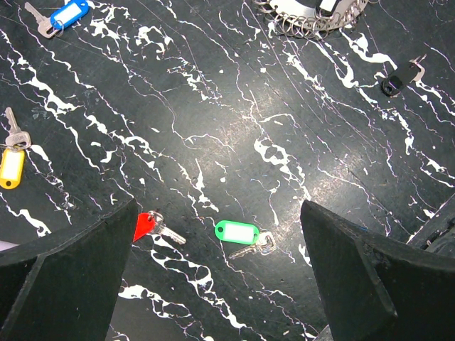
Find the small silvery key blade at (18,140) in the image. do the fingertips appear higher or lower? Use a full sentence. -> In the image, the fingertips appear lower than the small silvery key blade at (18,140).
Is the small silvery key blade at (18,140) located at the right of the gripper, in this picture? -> nope
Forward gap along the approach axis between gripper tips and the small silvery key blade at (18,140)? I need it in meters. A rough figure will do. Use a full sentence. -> For the fingertips to be even with the small silvery key blade at (18,140), the arm must advance 0.15 meters.
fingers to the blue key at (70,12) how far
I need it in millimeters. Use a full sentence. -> The Euclidean distance from the gripper fingertips to the blue key at (70,12) is 322 millimeters.
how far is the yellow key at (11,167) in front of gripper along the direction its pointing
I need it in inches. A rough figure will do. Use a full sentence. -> The forward offset of the yellow key at (11,167) from the gripper's fingertips along the approach axis is 5 inches.
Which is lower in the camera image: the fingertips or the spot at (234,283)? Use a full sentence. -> In the camera image, the spot at (234,283) appears lower than the fingertips.
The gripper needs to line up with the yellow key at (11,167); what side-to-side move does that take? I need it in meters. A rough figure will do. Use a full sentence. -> To be in line with the yellow key at (11,167), the fingertips should slide 0.23 meters left.
